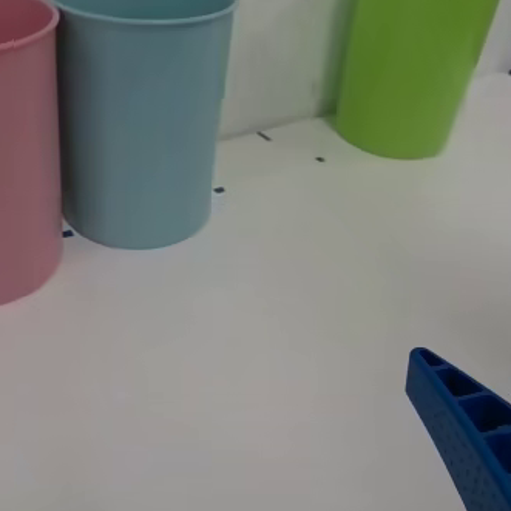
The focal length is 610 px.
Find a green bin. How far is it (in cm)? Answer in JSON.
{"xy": [417, 34], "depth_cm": 67.6}
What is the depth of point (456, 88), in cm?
71.6
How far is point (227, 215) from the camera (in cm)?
63.8
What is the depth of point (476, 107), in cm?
91.3
